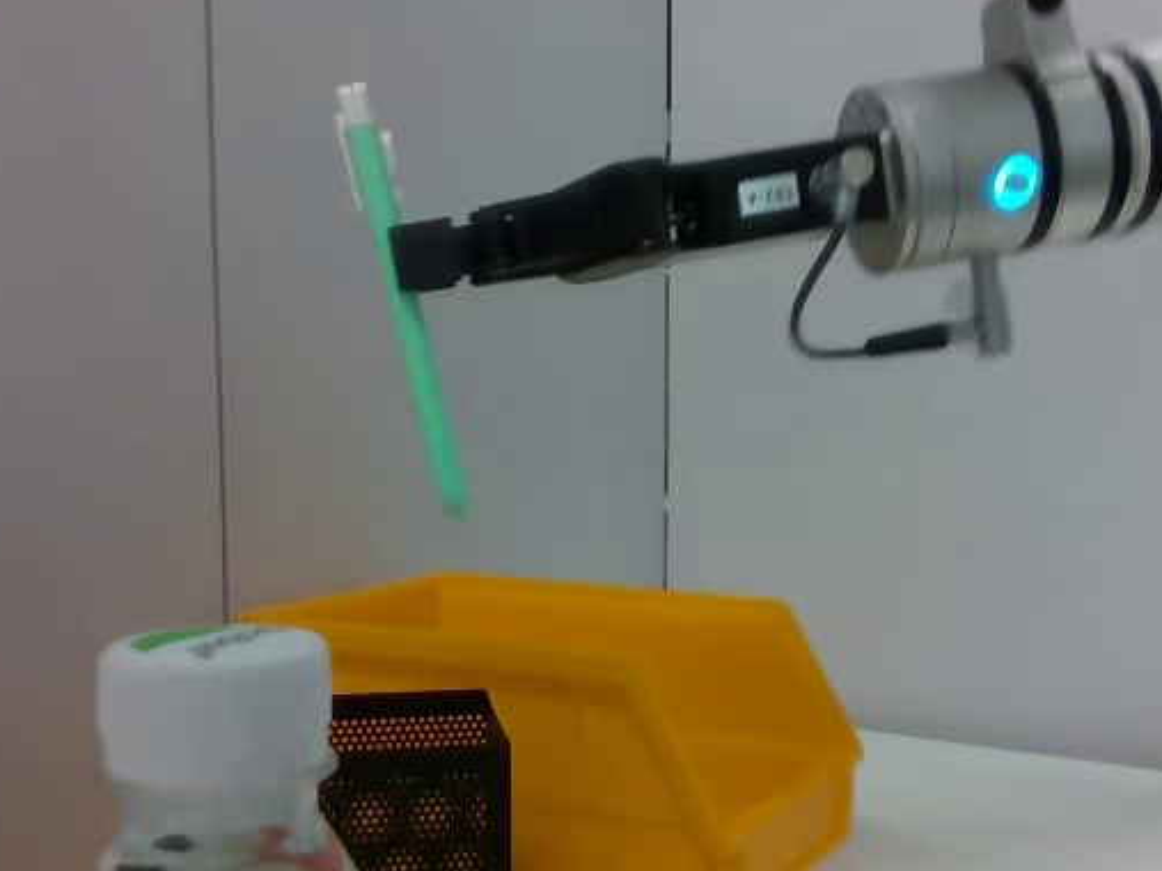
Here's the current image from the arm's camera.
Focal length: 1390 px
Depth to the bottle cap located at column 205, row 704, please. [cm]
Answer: 18.5 centimetres
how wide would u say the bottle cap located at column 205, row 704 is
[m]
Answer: 0.031 metres
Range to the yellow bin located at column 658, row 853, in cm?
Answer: 48.2 centimetres
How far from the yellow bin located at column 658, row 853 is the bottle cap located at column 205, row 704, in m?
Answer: 0.321 metres
